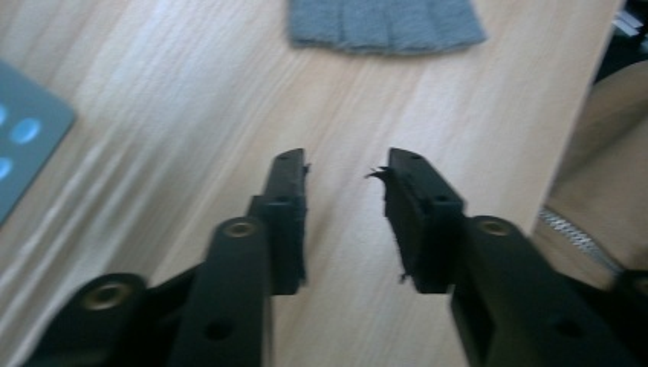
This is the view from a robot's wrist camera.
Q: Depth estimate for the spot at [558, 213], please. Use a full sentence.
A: The spot at [558, 213] is at a depth of 18.6 cm.
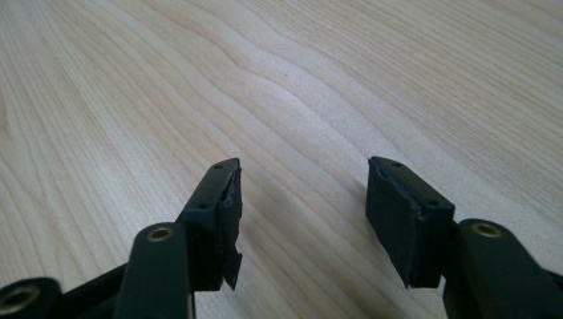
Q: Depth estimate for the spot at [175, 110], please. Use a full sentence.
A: The spot at [175, 110] is at a depth of 13.6 cm.
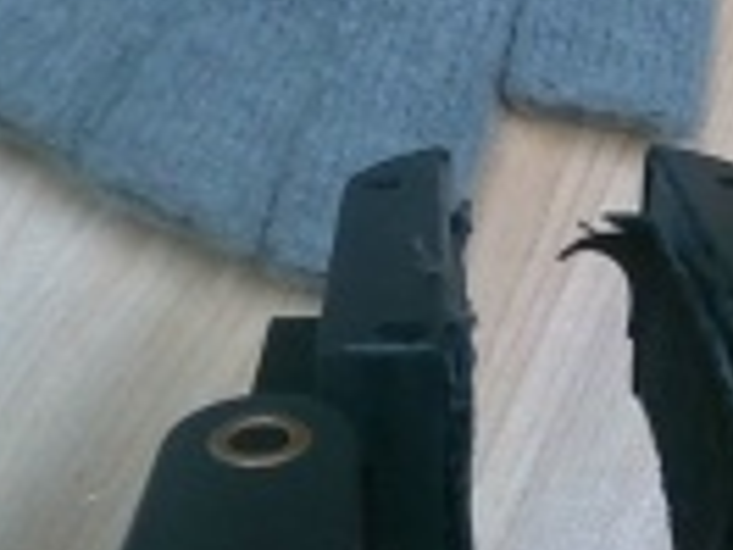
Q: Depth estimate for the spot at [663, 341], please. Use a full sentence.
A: The spot at [663, 341] is at a depth of 10.1 cm.
